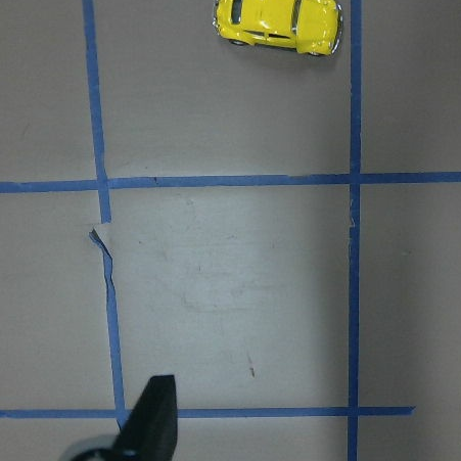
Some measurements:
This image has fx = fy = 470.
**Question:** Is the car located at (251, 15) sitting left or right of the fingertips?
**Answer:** left

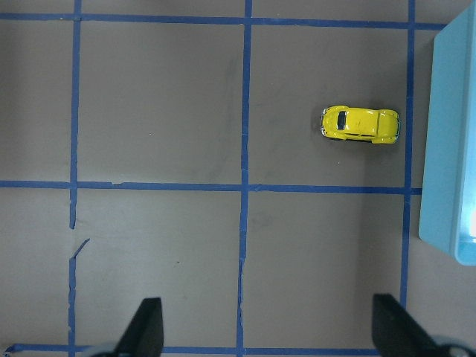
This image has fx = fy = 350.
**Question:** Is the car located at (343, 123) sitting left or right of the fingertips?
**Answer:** right

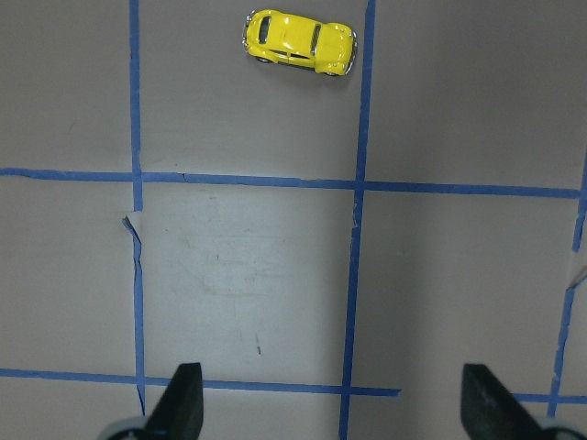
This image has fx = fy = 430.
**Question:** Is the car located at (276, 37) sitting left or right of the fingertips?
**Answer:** left

